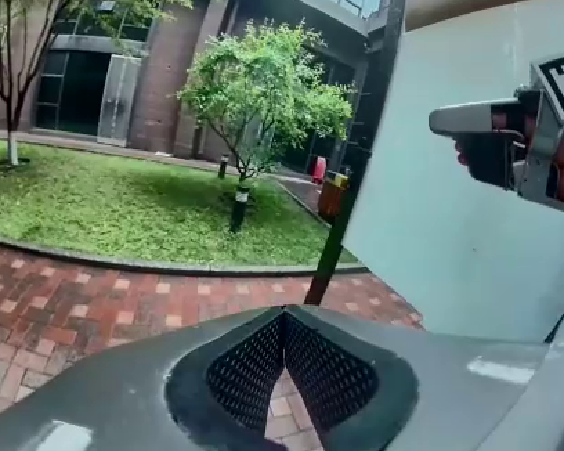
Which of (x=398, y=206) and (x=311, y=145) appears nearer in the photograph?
(x=398, y=206)

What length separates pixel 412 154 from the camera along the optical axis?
48.9 cm

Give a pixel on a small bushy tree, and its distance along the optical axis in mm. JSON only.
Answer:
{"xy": [267, 89], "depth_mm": 2076}

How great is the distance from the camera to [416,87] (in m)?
0.450

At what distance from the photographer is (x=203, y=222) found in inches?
91.52

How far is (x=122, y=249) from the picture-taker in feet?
4.837

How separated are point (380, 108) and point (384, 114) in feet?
0.094

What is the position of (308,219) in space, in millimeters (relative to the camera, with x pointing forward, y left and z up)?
(3325, -432, 95)

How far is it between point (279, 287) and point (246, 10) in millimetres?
6919

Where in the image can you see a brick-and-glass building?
(136, 61)

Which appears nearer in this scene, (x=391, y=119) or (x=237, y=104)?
(x=391, y=119)

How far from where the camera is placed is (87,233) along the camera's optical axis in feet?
4.783

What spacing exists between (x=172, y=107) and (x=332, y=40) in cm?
533.7

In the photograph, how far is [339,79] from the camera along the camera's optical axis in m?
5.592

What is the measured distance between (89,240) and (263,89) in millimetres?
2364

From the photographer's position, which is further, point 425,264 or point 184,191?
point 184,191

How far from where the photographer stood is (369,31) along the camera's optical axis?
4475 millimetres

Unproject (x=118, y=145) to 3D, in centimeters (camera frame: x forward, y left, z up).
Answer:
(475.2, 474.1, 214.8)

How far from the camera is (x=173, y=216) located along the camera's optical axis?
2.234 metres
